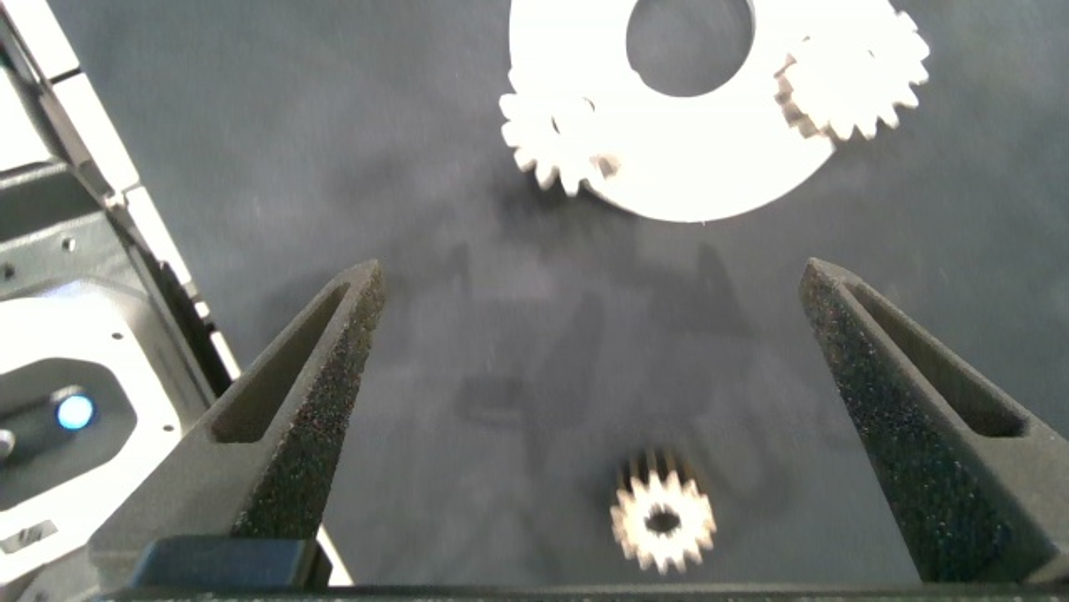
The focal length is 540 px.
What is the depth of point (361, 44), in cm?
22.3
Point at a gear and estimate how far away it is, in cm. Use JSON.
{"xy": [662, 512], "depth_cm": 23.1}
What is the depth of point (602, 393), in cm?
24.0
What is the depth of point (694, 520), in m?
0.22
